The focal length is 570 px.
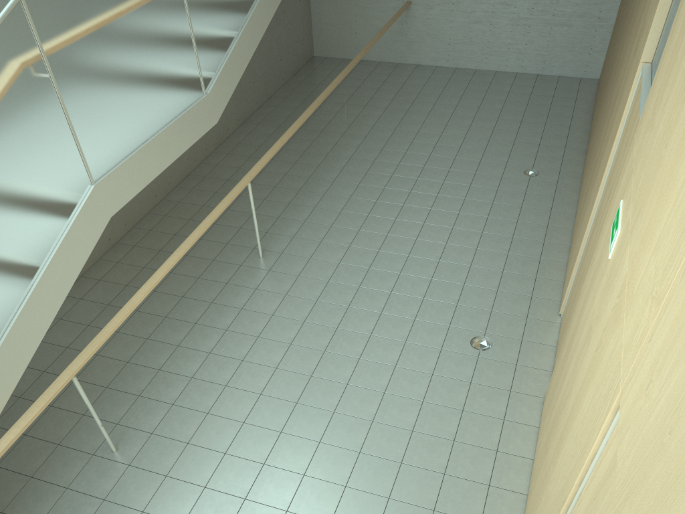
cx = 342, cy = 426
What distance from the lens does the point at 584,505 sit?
2110 mm

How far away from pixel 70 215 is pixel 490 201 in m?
4.69

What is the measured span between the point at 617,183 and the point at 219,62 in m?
3.31

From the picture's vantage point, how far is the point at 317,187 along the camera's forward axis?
22.6ft

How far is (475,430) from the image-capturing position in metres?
4.37

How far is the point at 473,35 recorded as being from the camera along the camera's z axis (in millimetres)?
8826

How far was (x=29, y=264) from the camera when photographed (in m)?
3.36

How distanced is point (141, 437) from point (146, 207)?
347cm

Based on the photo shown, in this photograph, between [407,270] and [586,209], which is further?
[407,270]

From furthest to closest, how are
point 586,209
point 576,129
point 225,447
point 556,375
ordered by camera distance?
point 576,129 > point 586,209 > point 225,447 > point 556,375

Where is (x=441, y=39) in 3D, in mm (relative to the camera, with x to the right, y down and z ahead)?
(1565, -6151, 9012)

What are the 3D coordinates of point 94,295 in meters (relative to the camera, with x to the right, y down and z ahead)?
(-2.47, -1.31, 5.66)

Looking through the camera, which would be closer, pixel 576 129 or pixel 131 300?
pixel 131 300

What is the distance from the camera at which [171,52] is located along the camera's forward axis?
4103mm

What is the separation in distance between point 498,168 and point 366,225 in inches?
80.1

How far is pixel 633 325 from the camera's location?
1.87 meters

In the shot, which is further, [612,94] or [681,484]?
[612,94]

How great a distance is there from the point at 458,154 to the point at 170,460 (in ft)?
18.2

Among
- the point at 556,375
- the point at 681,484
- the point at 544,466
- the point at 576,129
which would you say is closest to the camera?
the point at 681,484

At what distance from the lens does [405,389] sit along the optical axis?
4.67 metres

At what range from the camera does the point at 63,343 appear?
5.21 metres

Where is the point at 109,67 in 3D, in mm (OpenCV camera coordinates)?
(-1472, -2272, 3589)

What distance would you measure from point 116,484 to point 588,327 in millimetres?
3317
